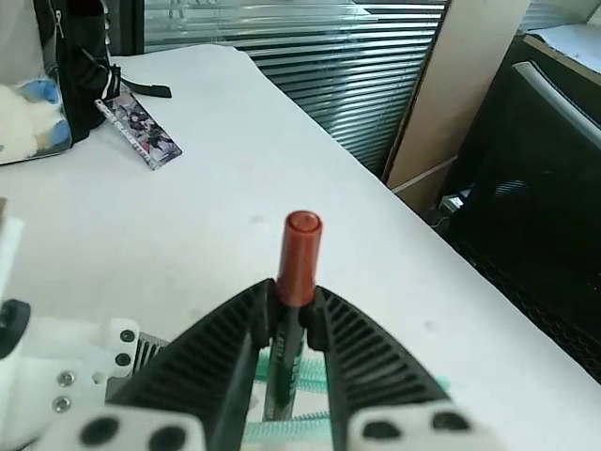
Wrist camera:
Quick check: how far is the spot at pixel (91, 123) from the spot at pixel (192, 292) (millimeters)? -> 254 mm
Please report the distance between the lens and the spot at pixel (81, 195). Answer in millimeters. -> That's 441 mm.
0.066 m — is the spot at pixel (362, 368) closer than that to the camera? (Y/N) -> N
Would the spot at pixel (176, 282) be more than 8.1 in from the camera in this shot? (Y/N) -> Y
